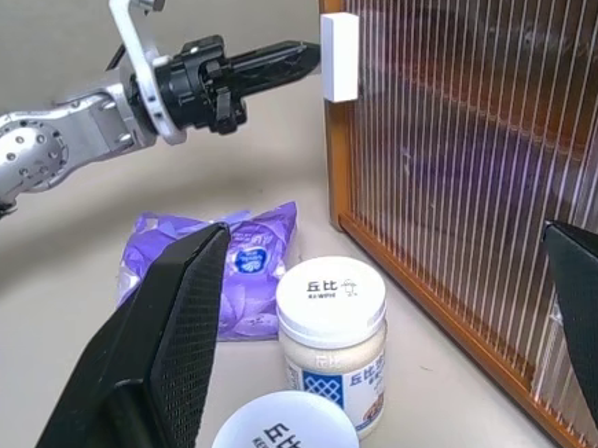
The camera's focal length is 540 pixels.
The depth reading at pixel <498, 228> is 25.6 cm.
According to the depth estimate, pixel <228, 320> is 32.0 cm from the camera.
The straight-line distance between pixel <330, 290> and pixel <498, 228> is 8.7 cm.
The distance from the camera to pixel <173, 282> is 8.4 cm.
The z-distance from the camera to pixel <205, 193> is 47.6 cm.
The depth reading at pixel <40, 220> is 46.3 cm.
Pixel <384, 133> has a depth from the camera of 33.0 cm.
